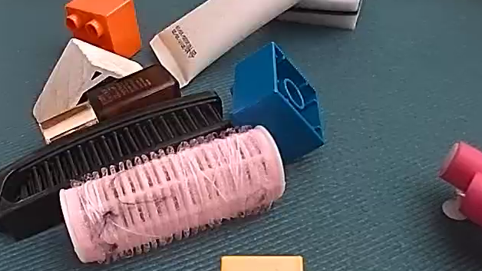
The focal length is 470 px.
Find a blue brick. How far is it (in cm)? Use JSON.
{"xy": [279, 99], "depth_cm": 15.6}
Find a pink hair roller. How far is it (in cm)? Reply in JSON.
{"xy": [173, 193], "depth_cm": 14.2}
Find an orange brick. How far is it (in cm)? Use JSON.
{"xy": [99, 23], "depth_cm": 20.6}
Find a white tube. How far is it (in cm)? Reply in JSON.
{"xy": [249, 8], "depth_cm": 20.4}
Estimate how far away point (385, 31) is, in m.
0.242
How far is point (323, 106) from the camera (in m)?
0.200
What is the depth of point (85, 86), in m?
0.183
